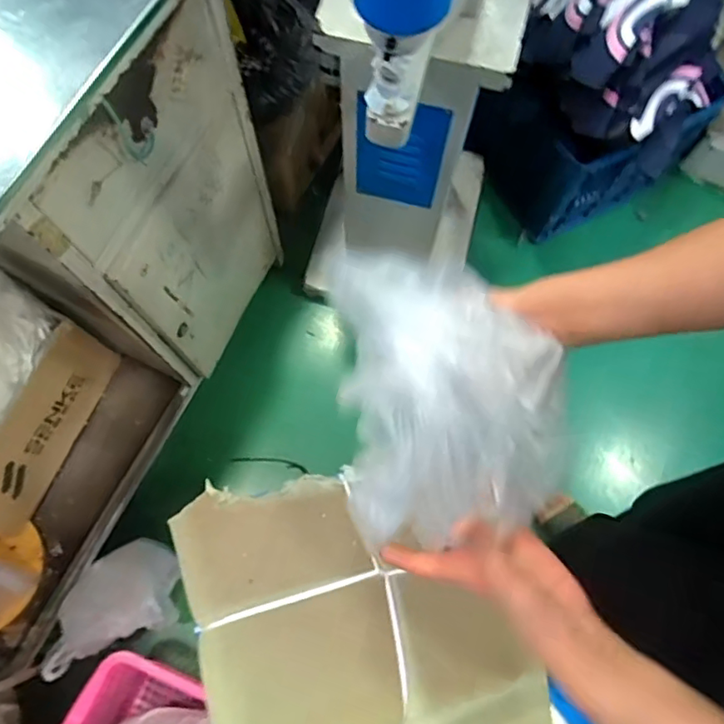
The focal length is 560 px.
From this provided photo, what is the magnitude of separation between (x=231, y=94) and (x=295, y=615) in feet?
2.232

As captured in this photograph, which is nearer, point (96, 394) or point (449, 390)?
point (449, 390)

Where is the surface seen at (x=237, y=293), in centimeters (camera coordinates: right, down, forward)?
(-24.3, -13.4, 110.1)

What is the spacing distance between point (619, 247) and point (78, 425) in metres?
1.346

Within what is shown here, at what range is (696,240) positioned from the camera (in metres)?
0.408

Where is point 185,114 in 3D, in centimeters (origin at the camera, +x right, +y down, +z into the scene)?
(-22.2, -31.1, 70.7)

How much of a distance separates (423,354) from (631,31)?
0.899 meters

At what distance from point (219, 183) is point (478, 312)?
0.592 m

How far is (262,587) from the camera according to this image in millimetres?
597

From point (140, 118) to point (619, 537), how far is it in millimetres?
816

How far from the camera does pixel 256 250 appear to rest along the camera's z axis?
1.115 metres

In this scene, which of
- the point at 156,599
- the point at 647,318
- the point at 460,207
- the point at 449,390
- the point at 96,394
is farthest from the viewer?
the point at 460,207

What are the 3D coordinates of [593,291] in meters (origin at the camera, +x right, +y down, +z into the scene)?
(0.174, -0.053, 0.423)

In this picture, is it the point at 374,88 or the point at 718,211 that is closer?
the point at 374,88

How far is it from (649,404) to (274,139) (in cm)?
92.3

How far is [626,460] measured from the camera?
46.91 inches

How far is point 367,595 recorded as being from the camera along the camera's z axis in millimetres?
646

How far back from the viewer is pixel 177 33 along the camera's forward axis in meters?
0.645

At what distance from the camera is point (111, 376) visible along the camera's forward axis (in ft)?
3.647

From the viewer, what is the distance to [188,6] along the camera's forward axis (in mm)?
642

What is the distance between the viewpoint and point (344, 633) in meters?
0.627

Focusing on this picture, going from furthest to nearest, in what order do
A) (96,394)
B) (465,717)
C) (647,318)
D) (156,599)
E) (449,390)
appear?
1. (96,394)
2. (156,599)
3. (465,717)
4. (647,318)
5. (449,390)

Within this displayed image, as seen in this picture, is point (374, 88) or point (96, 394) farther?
point (96, 394)
